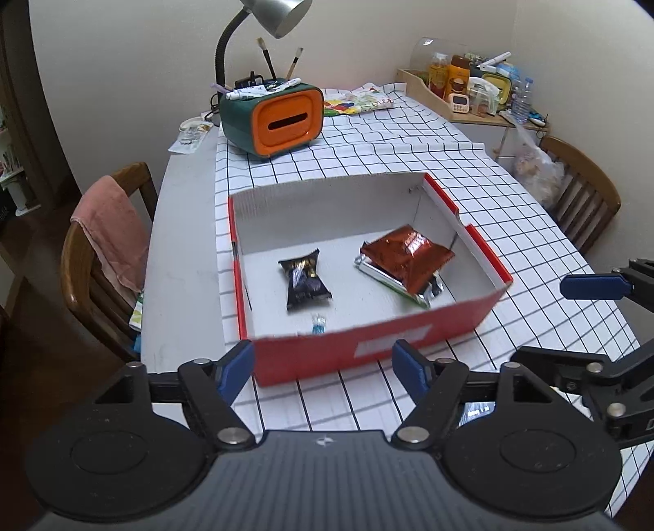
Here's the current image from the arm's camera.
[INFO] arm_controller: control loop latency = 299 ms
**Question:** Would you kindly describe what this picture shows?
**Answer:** A robot gripper faces a table with a checked cloth, where an open red and white box holds a few small packets, with a lamp and wooden chairs nearby.

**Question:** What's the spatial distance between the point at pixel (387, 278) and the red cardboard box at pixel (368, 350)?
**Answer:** Somewhere around 12.9 centimeters.

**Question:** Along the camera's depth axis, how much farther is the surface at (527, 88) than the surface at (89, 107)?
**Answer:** The gap is 10.5 centimeters.

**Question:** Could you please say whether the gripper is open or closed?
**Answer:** It is open.

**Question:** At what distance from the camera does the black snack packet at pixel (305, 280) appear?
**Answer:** It's about 37.5 centimeters away.

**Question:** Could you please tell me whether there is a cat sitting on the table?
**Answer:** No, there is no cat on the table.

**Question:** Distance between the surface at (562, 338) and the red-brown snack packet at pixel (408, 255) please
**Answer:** My estimate is 28.7 centimeters.

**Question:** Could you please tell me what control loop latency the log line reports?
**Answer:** 299 ms

